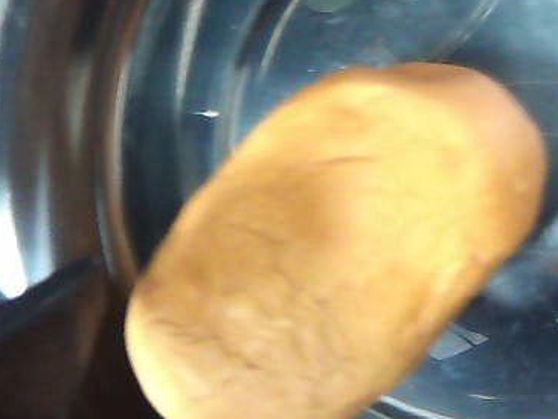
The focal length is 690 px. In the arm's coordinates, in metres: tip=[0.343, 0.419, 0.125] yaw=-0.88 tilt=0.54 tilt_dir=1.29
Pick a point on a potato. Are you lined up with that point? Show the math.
Potato: pixel (333, 253)
Spot straight below the gripper: (350, 277)
Offset right in the picture ≈ 0.002 m
Offset up in the picture ≈ 0.007 m
Picture right, in the arm's axes = (cos(yaw), sin(yaw)) = (cos(-0.88), sin(-0.88)) = (0.637, -0.771)
Picture up, in the arm's axes = (-sin(yaw), cos(yaw)) = (0.771, 0.637)
Move = offset right * picture right + offset up * picture up = 0.002 * (0.637, -0.771) + 0.007 * (0.771, 0.637) = (0.007, 0.003) m
Goal = tip + move = (0.343, 0.419) + (0.007, 0.003) = (0.350, 0.422) m
Length of the move = sqrt(0.007^2 + 0.003^2) = 0.008 m
Lined up (within 0.02 m)? 0.008 < 0.02, so yes
